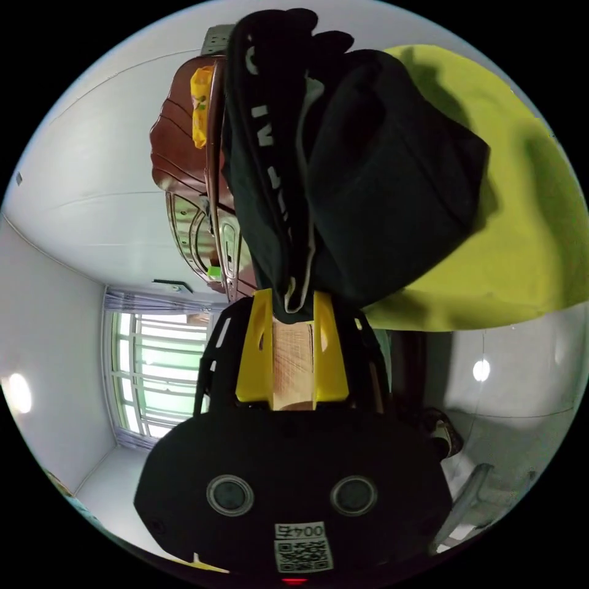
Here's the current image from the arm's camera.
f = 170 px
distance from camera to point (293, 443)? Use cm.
4.0 cm
